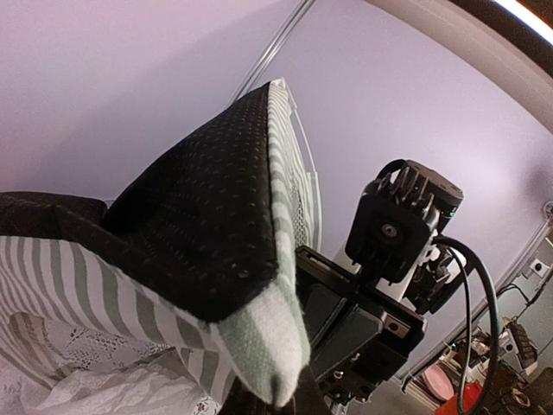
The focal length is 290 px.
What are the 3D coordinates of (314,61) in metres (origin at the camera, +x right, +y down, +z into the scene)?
(0.131, -0.453, 0.863)

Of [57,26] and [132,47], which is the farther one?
[132,47]

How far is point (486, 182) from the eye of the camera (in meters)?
0.708

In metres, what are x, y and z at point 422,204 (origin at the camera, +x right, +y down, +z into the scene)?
(0.061, 0.000, 0.110)

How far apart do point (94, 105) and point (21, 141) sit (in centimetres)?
17.7

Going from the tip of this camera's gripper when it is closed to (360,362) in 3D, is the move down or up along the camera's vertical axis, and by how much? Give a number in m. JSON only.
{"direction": "down", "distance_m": 0.049}

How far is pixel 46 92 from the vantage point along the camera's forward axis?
1.326 feet

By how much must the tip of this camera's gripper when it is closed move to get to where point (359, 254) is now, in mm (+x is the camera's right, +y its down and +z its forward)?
(43, -26, 49)

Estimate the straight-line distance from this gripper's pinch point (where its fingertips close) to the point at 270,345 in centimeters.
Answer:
4.0

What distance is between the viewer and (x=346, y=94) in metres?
0.838

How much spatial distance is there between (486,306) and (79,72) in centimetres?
118.9

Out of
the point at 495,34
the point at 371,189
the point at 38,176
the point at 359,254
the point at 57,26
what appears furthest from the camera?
the point at 495,34

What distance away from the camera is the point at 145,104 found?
2.121 feet

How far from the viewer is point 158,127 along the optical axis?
74.3 cm

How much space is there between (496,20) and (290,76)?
2116 millimetres

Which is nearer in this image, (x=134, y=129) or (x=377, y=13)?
(x=134, y=129)

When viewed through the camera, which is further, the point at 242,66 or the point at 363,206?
the point at 242,66

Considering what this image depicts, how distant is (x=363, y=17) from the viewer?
788 millimetres

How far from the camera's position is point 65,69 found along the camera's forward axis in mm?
411

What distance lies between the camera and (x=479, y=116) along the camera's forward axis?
69.9 centimetres

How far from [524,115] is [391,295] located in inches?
34.94

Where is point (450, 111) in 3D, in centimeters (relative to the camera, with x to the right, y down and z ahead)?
(52.0, -27.2, 73.2)

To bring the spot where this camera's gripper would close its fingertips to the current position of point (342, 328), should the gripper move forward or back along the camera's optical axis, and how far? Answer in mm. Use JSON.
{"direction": "forward", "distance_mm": 49}

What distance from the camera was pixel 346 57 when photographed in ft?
2.709

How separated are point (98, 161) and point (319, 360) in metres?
0.703

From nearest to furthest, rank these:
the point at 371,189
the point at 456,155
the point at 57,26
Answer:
the point at 371,189 → the point at 57,26 → the point at 456,155

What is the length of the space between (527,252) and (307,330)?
3.006 feet
